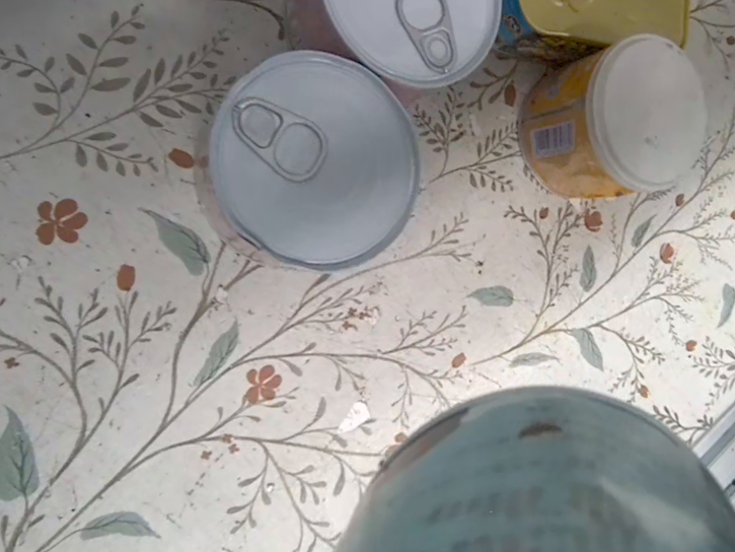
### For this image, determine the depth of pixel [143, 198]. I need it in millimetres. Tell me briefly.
The camera is separated from pixel [143, 198] by 304 millimetres.

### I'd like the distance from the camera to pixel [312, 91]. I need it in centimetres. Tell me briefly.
Relative to the camera, pixel [312, 91] sits at a depth of 26.0 centimetres.

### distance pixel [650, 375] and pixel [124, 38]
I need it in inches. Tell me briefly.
As the crow flies, pixel [650, 375] to pixel [124, 38] is 12.0 inches.

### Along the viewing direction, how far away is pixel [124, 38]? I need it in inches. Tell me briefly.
From where the picture was taken, pixel [124, 38] is about 11.8 inches away.

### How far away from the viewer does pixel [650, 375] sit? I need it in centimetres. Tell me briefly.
Pixel [650, 375] appears at a camera distance of 37.9 centimetres.

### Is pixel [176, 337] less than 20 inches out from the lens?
Yes.

